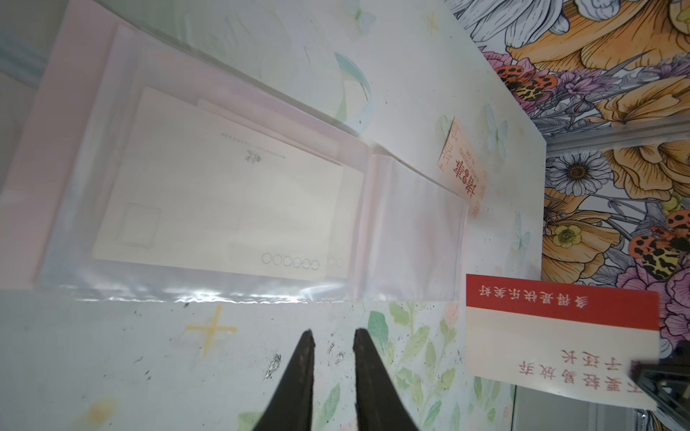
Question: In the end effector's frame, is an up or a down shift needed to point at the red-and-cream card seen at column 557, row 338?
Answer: down

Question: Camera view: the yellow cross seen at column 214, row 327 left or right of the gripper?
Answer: left

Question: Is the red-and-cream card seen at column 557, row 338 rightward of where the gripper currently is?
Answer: yes

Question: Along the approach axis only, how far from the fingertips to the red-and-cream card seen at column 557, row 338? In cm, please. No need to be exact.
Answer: 8cm

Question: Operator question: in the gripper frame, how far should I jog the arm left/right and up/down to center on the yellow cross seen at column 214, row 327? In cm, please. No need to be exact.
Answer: left: 9cm, down: 6cm

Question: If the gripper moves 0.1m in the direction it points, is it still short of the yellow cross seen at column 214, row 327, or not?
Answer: no

